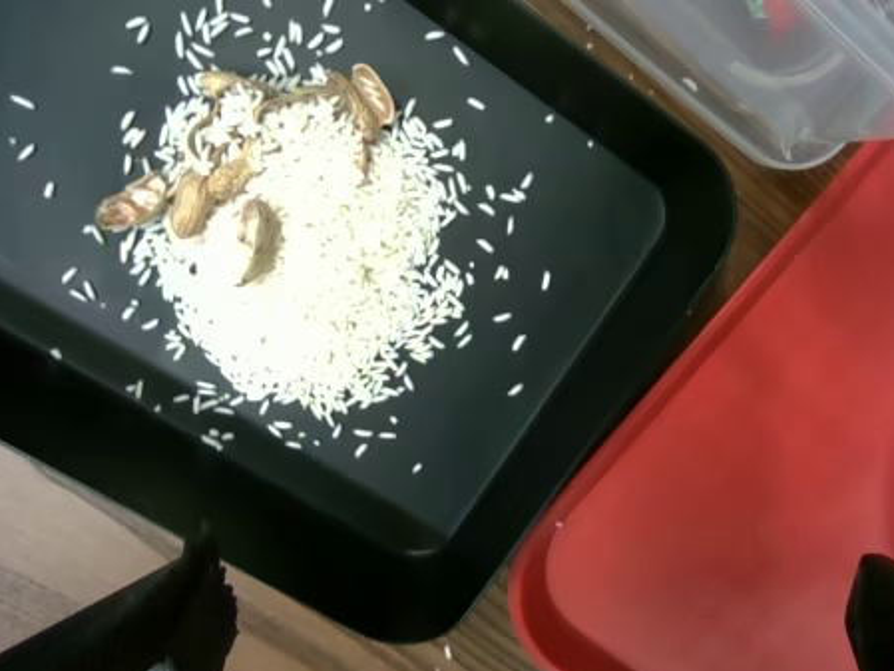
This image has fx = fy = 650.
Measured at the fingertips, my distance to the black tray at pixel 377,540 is 16.4 centimetres.
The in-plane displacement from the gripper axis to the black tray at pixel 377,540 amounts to 6.1 centimetres to the left and 9.6 centimetres down.
